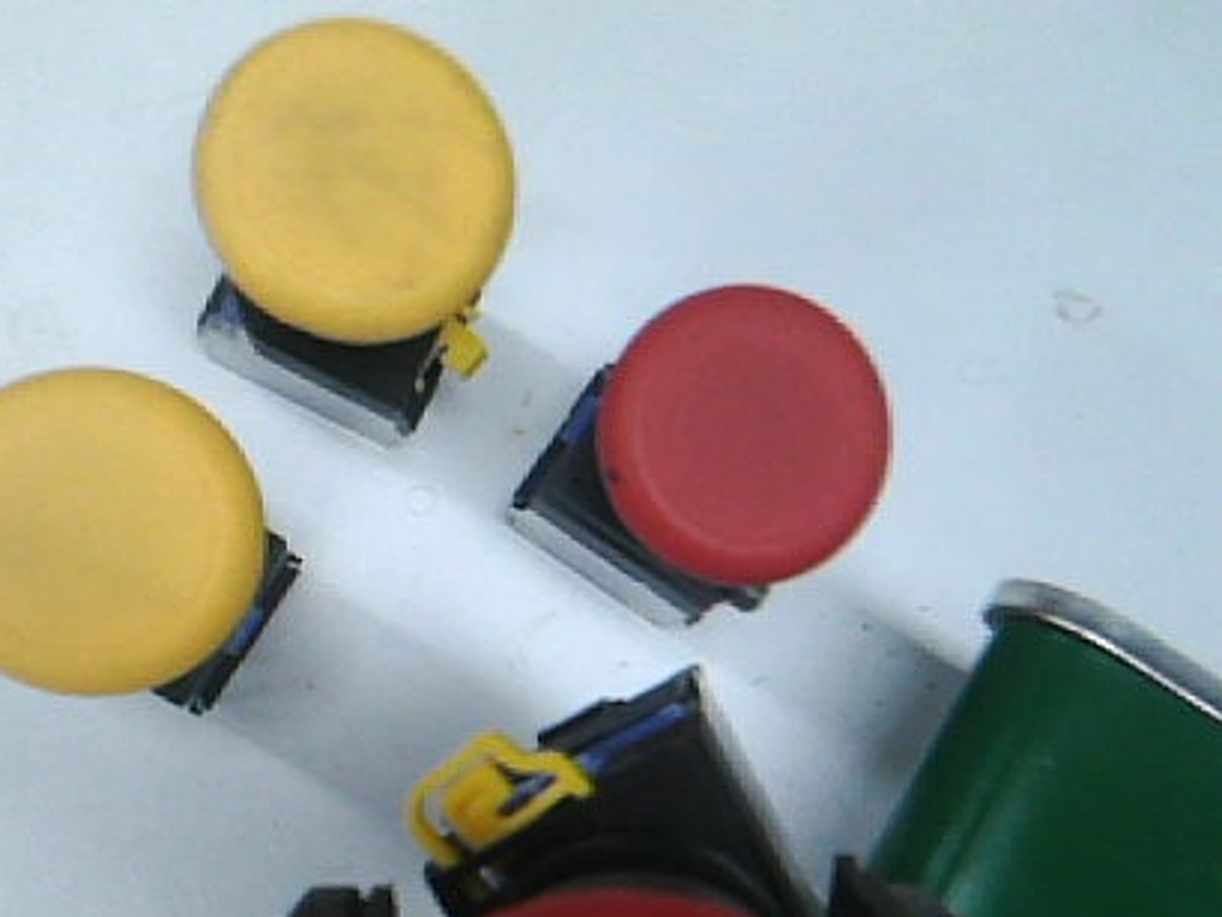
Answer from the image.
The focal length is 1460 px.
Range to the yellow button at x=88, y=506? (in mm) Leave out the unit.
170
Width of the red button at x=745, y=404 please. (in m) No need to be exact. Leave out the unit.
0.04
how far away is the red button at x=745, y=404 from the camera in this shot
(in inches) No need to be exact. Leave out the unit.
7
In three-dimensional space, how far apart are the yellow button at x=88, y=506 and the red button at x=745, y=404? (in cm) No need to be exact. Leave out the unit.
8
